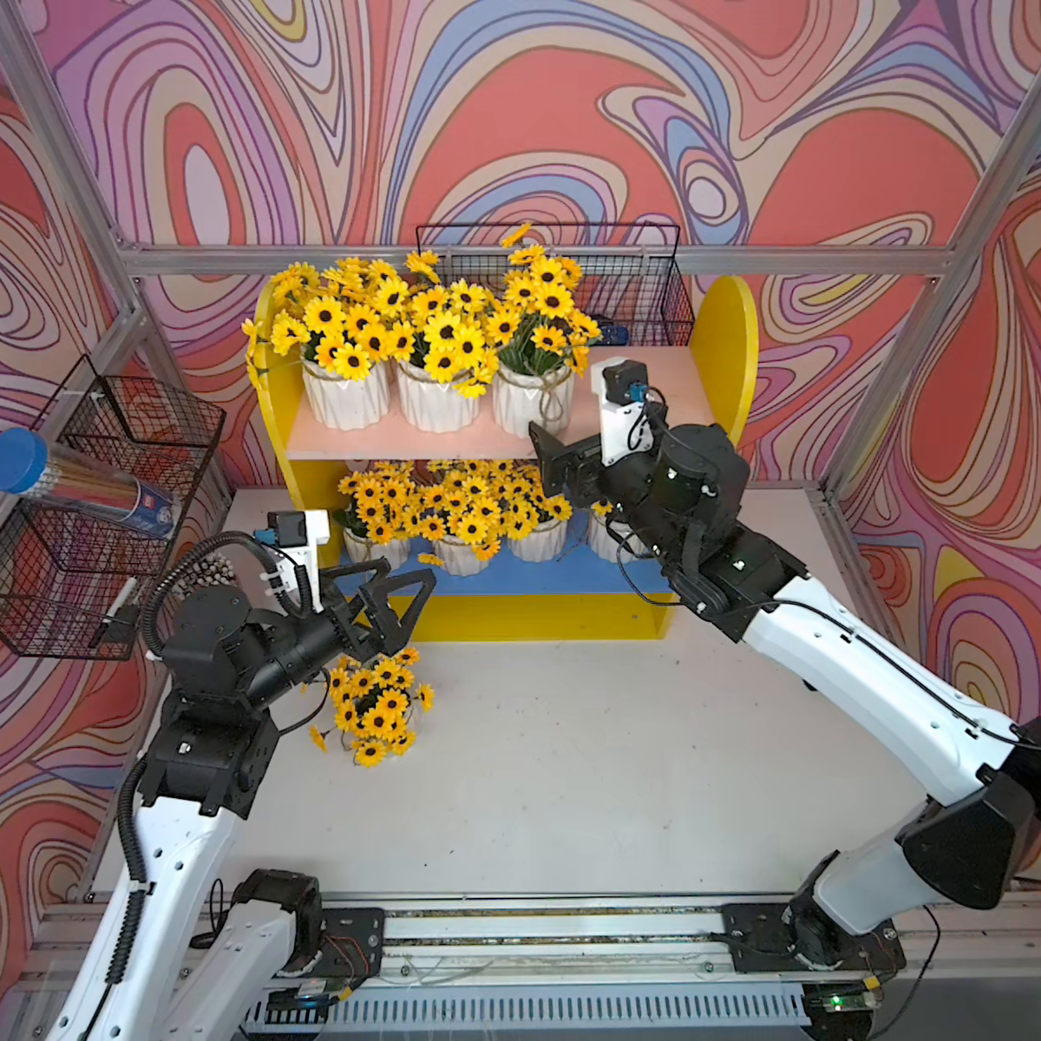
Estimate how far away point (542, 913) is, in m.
0.777
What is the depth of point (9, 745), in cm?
72.9
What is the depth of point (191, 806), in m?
0.460
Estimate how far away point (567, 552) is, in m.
0.936
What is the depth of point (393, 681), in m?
0.801
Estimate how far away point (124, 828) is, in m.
0.445
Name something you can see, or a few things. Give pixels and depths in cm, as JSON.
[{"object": "blue capped pencil tube", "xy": [77, 483], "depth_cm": 67.4}]
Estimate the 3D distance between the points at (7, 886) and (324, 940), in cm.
35.7
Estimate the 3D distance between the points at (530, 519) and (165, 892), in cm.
56.0
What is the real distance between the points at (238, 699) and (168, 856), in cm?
11.3
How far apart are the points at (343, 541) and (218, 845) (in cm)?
49.2
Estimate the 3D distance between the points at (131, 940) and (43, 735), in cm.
49.0
